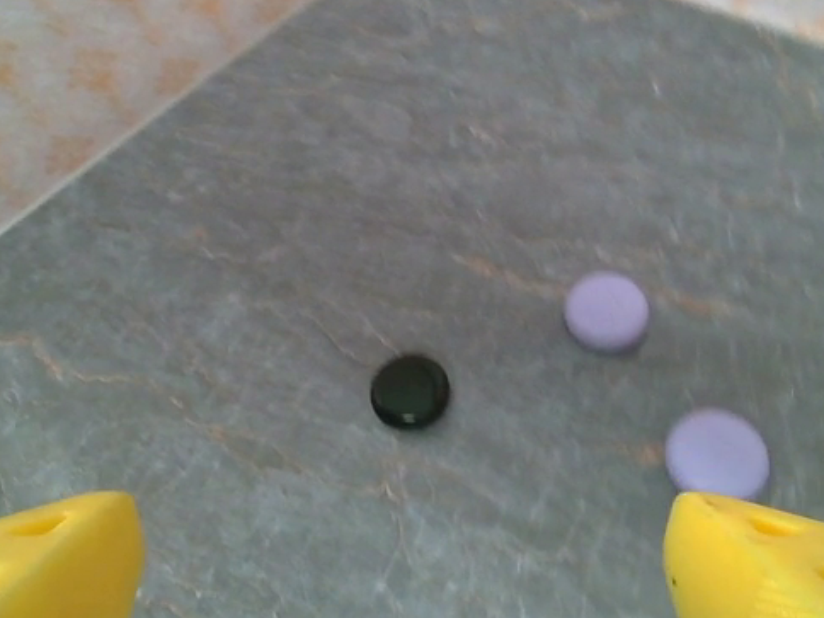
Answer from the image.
What's the distance between the gripper's fingertips and the flat black disc? Roughly is fine.
about 31 cm
